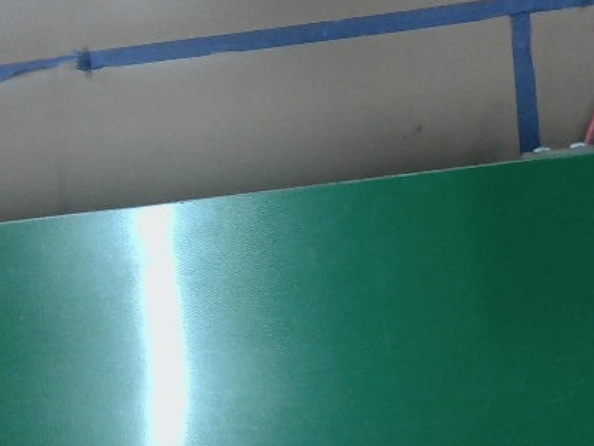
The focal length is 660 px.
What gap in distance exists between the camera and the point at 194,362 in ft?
0.956

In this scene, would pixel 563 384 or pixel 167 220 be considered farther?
pixel 167 220

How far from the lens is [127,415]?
0.296 m

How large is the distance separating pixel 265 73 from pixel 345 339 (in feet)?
0.522

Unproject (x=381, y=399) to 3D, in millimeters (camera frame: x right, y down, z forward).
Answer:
(35, 74, 272)

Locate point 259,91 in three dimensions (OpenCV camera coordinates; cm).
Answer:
(-2.0, -7.0, 36.3)

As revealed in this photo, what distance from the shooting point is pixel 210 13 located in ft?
1.217

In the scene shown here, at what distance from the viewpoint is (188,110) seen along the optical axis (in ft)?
1.215

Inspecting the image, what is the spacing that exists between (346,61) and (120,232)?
5.79 inches

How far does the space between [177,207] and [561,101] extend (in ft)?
0.643

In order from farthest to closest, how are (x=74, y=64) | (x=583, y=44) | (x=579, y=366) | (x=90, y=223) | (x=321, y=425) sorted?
(x=74, y=64) → (x=583, y=44) → (x=90, y=223) → (x=321, y=425) → (x=579, y=366)

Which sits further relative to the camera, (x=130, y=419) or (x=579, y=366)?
(x=130, y=419)

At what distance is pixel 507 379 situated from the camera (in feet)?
0.858

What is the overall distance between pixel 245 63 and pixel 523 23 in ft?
0.479

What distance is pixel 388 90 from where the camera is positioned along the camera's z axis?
34.8 cm

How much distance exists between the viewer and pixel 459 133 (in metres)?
0.339

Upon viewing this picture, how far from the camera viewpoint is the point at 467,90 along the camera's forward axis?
33.9 cm

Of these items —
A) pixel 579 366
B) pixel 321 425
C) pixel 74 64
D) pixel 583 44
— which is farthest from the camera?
pixel 74 64

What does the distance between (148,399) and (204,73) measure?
176 mm

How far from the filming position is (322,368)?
0.279 metres

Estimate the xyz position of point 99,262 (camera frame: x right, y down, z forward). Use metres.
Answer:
(-0.088, 0.018, 0.302)

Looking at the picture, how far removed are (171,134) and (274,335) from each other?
143 millimetres

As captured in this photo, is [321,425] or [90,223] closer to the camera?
[321,425]
